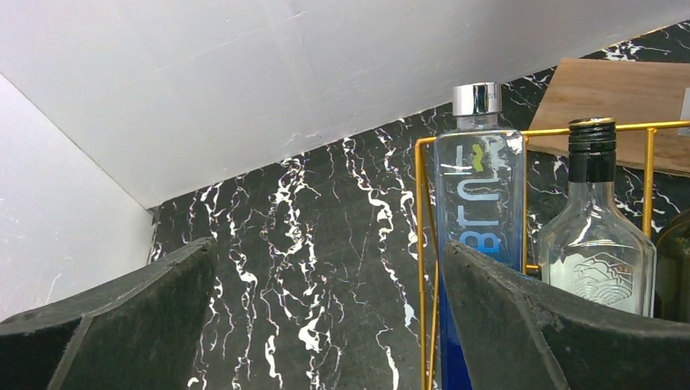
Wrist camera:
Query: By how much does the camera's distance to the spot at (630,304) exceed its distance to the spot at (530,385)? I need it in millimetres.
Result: 183
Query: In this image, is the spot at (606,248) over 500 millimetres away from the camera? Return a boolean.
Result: false
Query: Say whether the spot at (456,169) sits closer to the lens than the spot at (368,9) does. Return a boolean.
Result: true
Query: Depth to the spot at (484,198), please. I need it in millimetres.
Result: 279
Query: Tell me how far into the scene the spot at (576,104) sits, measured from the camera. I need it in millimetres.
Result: 583
